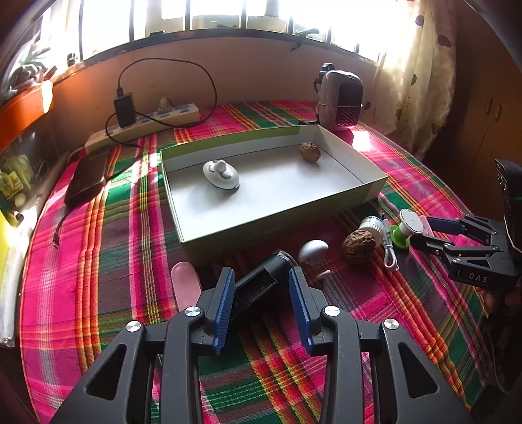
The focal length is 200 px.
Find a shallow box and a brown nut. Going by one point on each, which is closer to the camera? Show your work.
Shallow box: at (359, 195), depth ≈ 19.9 cm
Brown nut: at (309, 151), depth ≈ 25.4 cm
Comparison: 19.9 < 25.4
Closer: shallow box
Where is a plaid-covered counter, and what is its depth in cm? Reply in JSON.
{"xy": [98, 261], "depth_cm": 14.5}
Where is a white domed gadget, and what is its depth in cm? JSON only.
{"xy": [221, 174], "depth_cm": 20.4}
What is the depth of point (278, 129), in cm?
26.4
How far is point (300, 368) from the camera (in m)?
0.108
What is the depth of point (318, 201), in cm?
16.7
